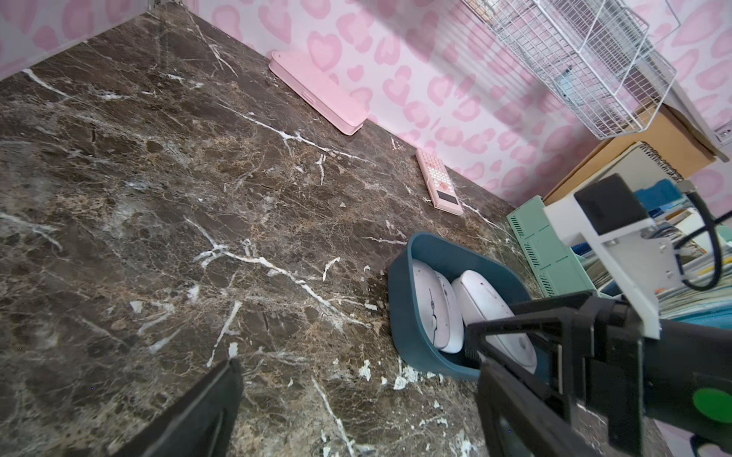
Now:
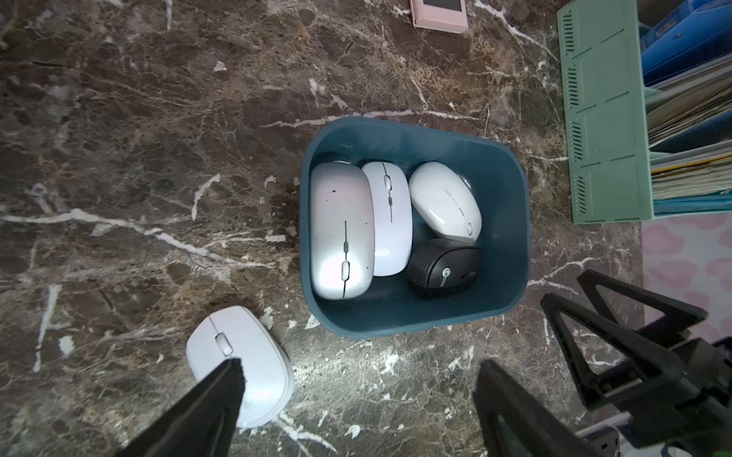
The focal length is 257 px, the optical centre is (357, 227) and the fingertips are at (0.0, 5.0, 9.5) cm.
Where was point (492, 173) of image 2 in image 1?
[506, 287]
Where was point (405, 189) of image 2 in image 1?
[450, 288]
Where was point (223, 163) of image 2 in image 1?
[342, 252]
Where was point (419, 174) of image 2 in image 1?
[464, 277]
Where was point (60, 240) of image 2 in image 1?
[249, 273]
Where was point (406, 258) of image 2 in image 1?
[462, 339]
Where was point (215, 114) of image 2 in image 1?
[339, 226]
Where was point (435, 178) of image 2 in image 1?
[476, 279]
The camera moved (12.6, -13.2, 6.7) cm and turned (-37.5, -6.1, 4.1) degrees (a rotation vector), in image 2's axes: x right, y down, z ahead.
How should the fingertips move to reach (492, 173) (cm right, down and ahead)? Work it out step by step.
Match in image 1: (506, 287)
Lens distortion: small, but non-square pixels can throw off triangulation
Depth: about 28.7 cm
Right of the camera: about 15.1 cm
Down from the camera: about -5.8 cm
From the fingertips = (right, down, depth) - fingertips = (15.1, -5.8, 28.7) - (0.0, 5.0, 9.5) = (15.1, -10.8, 19.2) cm
Would closing now pinch that exact spot? no
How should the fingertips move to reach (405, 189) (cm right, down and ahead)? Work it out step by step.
Match in image 1: (450, 288)
Lens distortion: small, but non-square pixels can throw off triangulation
Depth: about 26.7 cm
Right of the camera: about 4.9 cm
Down from the camera: about -3.8 cm
From the fingertips = (right, down, depth) - fingertips = (4.9, -3.8, 26.7) - (0.0, 5.0, 9.5) = (4.9, -8.8, 17.2) cm
Would closing now pinch that exact spot? no
